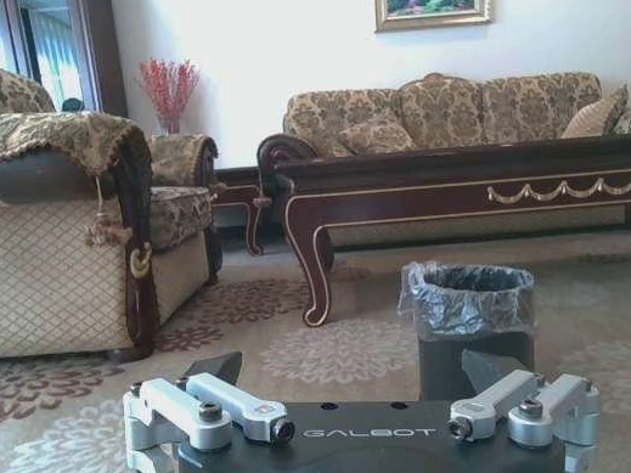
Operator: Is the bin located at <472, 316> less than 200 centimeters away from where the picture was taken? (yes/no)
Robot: yes
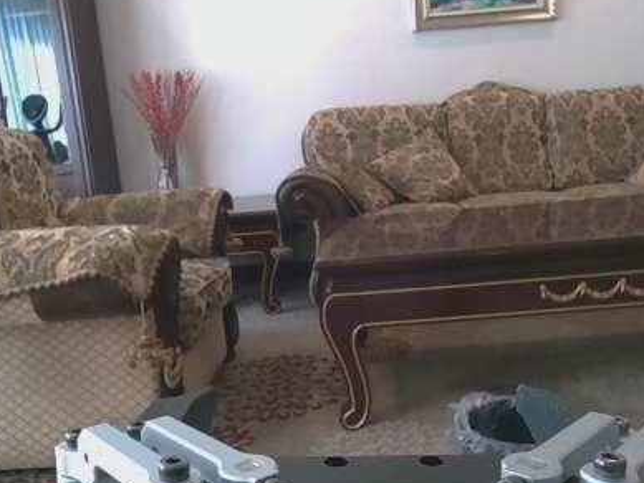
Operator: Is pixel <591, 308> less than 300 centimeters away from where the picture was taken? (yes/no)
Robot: yes
